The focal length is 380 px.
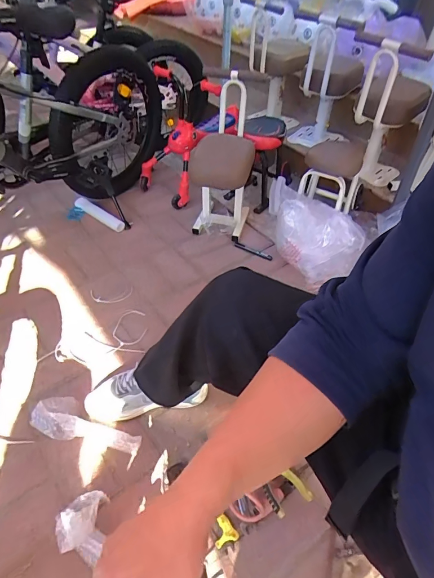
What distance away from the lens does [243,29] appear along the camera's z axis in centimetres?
167.7

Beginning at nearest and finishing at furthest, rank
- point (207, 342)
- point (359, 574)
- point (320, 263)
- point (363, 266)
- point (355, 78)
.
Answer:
point (363, 266)
point (207, 342)
point (359, 574)
point (320, 263)
point (355, 78)

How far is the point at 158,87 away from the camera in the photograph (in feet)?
4.689

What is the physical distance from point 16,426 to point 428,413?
0.856 metres

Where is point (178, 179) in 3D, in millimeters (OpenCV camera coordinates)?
(-161, -455, 1569)

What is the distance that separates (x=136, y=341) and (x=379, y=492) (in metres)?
0.746

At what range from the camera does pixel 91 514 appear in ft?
2.172

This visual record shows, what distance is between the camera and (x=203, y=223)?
4.411 ft

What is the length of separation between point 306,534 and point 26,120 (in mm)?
1204

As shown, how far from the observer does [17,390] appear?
898 millimetres

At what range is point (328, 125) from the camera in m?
1.497

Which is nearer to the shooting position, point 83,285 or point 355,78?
point 83,285

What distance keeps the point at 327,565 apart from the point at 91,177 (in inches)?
46.18

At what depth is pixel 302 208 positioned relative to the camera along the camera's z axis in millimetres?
1129

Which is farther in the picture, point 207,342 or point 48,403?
point 48,403

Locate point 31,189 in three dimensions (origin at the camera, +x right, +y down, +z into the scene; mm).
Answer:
(-692, -372, 1405)

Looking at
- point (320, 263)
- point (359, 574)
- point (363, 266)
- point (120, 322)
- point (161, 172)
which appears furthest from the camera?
point (161, 172)

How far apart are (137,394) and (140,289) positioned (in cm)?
39.5

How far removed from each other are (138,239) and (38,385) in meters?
0.590

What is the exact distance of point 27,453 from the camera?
810 mm

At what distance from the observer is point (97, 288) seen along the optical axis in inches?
44.05

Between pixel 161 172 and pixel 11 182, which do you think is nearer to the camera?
pixel 11 182

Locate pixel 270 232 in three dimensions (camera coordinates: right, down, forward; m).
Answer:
(0.191, -0.203, 1.344)
